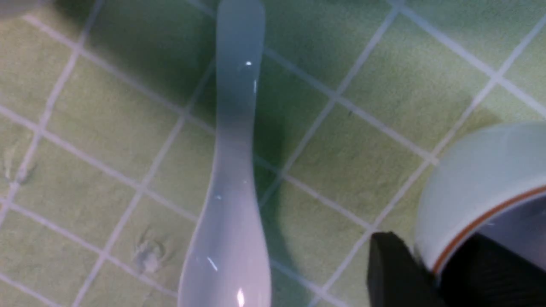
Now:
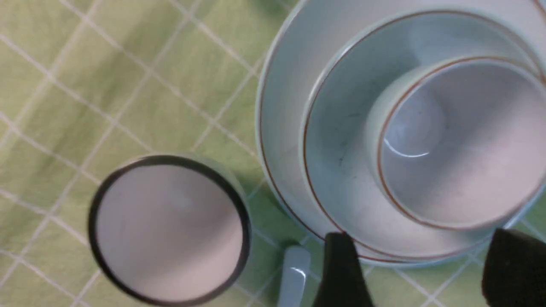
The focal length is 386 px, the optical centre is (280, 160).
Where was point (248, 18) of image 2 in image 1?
out of view
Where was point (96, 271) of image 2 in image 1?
out of view
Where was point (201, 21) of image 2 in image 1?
out of view
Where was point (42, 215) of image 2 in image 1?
out of view
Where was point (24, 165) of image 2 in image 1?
out of view
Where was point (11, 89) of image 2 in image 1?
out of view
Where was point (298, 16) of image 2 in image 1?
out of view
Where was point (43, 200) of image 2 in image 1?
out of view
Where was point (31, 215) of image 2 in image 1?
out of view
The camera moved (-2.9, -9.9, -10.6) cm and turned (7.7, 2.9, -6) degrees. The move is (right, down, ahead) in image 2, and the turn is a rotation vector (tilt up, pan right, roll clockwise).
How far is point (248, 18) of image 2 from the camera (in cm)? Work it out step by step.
Match in image 1: out of view, so can't triangulate
Depth ≈ 22.7 cm
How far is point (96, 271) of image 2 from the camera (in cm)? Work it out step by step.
Match in image 1: out of view, so can't triangulate
Depth ≈ 26.9 cm
